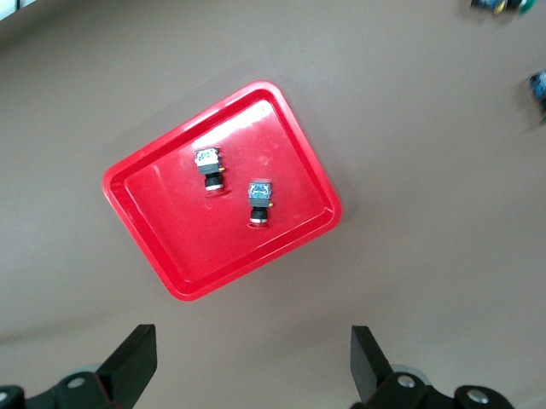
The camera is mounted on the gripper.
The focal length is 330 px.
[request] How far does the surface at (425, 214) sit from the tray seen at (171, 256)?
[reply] 17.5 inches
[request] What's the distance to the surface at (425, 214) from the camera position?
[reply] 22.0 inches
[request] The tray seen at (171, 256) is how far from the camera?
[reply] 23.0 inches
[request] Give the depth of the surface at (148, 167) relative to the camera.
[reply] 21.8 inches
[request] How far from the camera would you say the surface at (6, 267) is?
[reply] 23.5 inches
